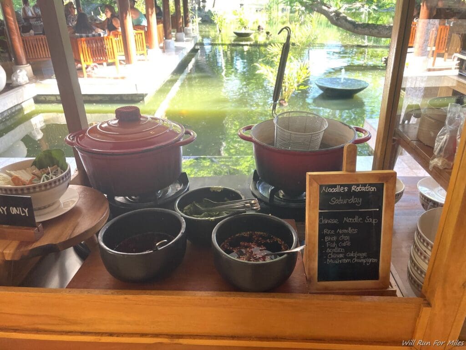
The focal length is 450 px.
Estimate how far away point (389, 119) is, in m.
1.22
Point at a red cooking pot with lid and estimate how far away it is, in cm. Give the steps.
Pixel: (132, 152)
Edges: (79, 155), (195, 138)
Span in pixels = sqrt((195 - 79)**2 + (155 - 138)**2) = 117 px
Actual span ~ 30.1 cm
Distance from the camera = focal length * actual span / span in pixels = 450 * 30.1 / 117 = 115.8 cm
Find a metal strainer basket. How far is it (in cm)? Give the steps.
Pixel: (295, 120)
Edges: (278, 32), (302, 150)
Span in pixels = sqrt((302 - 278)**2 + (150 - 32)**2) = 120 px
Actual span ~ 32.5 cm
Distance from the camera = focal length * actual span / span in pixels = 450 * 32.5 / 120 = 121.9 cm
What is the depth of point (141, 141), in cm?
113.2
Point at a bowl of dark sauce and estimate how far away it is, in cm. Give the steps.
Pixel: (143, 244)
Edges: (101, 256), (184, 232)
Span in pixels = sqrt((184 - 101)**2 + (256 - 232)**2) = 86 px
Actual span ~ 19.3 cm
Distance from the camera = focal length * actual span / span in pixels = 450 * 19.3 / 86 = 101.0 cm
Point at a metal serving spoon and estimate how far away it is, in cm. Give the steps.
Pixel: (273, 253)
Edges: (229, 255), (304, 248)
Span in pixels = sqrt((304 - 229)**2 + (255 - 248)**2) = 75 px
Actual span ~ 16.2 cm
Distance from the camera = focal length * actual span / span in pixels = 450 * 16.2 / 75 = 97.2 cm
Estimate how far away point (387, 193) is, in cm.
89.7
